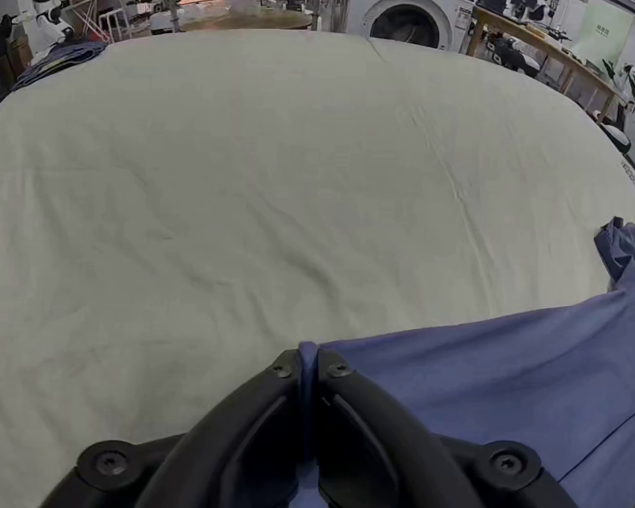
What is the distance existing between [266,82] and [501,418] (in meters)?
0.479

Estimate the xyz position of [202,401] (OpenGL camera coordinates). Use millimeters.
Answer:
(-70, -93, -147)

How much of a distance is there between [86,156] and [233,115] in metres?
0.192

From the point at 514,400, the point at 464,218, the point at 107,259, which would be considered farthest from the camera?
the point at 464,218

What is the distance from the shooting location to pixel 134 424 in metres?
0.129

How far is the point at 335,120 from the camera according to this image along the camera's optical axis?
1.037 ft

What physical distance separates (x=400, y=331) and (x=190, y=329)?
5.73 inches

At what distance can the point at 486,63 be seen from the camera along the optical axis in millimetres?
655

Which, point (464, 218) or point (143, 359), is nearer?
point (143, 359)

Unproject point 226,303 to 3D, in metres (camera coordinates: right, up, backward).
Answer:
(-0.063, -0.035, -0.182)

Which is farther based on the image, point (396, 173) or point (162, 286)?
point (396, 173)

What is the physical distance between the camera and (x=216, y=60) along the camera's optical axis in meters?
0.405

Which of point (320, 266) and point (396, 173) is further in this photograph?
point (396, 173)

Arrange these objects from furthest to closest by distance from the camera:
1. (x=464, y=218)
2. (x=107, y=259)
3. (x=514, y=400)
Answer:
(x=464, y=218) > (x=107, y=259) > (x=514, y=400)

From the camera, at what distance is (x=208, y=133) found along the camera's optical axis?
275 millimetres

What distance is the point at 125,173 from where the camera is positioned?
22.9cm

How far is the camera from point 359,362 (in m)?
0.155

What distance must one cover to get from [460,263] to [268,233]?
16.9 cm

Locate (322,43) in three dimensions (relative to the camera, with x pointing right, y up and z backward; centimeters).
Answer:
(1.8, 48.0, -51.0)

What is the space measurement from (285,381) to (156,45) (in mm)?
770

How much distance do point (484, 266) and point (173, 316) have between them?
0.860 ft

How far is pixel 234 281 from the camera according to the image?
0.192 meters

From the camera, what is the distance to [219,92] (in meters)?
0.331
